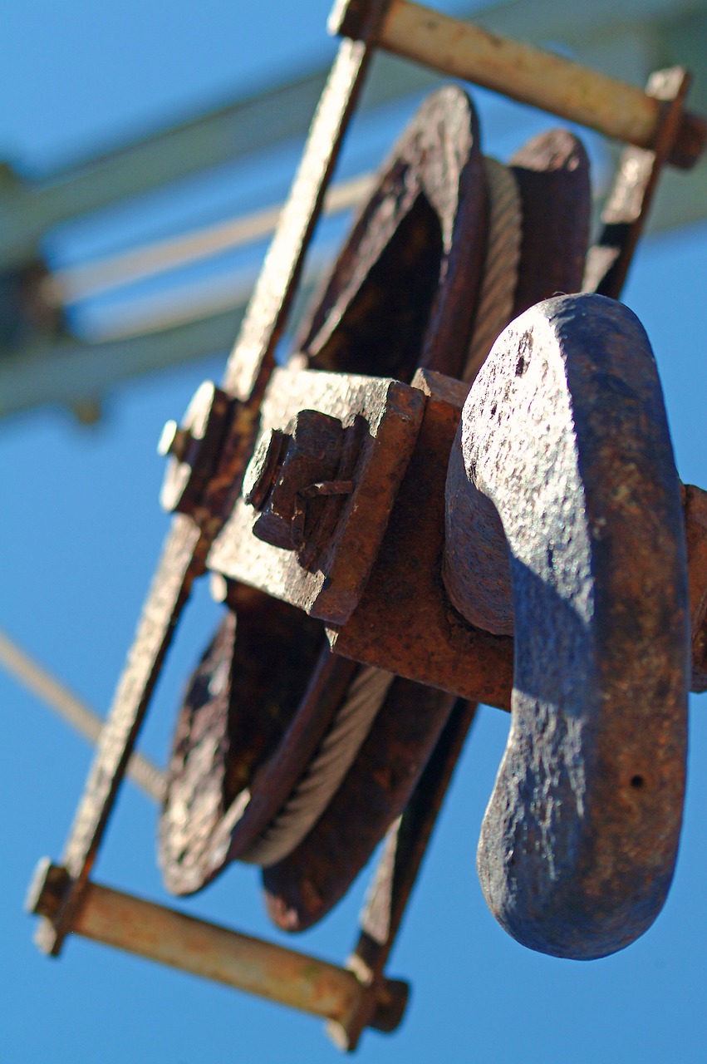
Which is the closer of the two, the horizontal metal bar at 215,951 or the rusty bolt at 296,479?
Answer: The rusty bolt.
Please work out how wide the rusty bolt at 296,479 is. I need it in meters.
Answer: Around 0.05 m.
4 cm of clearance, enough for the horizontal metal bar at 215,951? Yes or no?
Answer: Yes.
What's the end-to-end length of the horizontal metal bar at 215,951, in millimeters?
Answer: Around 197 mm.
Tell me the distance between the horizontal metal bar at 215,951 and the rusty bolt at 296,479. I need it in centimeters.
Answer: Around 33 cm.
